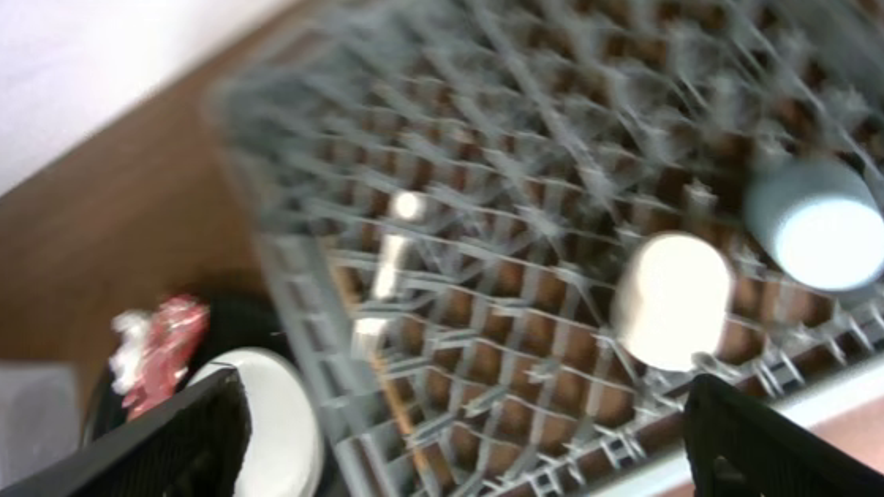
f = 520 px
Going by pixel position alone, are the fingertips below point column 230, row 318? yes
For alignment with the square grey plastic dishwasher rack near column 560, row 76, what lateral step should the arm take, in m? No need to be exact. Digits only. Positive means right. 0.09
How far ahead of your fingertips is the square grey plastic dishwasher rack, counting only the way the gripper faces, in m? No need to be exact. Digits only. 0.41
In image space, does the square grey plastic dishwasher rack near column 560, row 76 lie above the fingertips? yes
